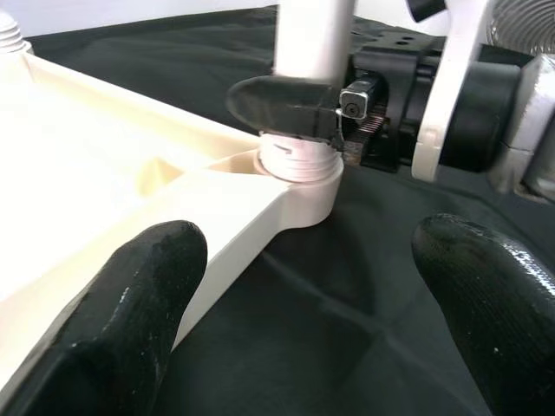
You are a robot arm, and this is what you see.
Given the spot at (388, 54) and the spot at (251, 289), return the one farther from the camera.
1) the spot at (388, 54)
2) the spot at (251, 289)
2
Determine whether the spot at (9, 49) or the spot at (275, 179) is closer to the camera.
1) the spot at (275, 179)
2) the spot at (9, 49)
1
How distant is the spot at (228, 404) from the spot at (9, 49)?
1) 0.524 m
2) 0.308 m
2
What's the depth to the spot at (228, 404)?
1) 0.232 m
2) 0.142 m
2
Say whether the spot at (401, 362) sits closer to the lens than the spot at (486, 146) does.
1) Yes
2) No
2
